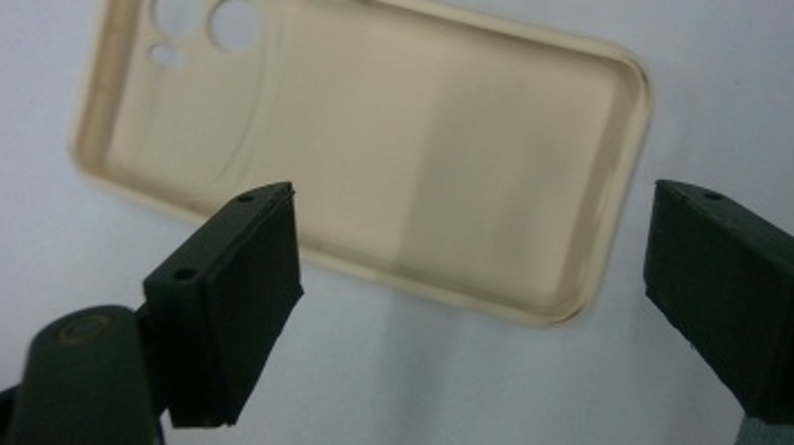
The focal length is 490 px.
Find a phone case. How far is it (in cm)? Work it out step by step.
Pixel: (363, 129)
Opposite edges: (90, 68), (624, 197)
Apparent size = √((624 − 90)² + (197 − 68)²) = 549 px
Actual size ≈ 17.5 cm
Distance from the camera = focal length × actual size ÷ apparent size = 490 × 17.5 ÷ 549 = 15.6 cm
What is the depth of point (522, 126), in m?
0.148
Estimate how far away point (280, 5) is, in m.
0.156
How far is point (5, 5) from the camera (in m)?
0.170
